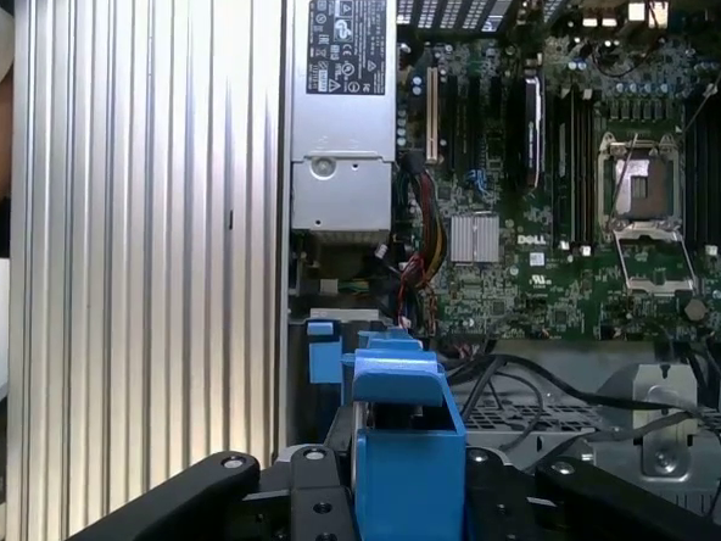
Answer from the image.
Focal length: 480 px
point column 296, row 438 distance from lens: 36.4 cm
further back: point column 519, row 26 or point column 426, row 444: Point column 519, row 26
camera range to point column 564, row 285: 46.0 cm
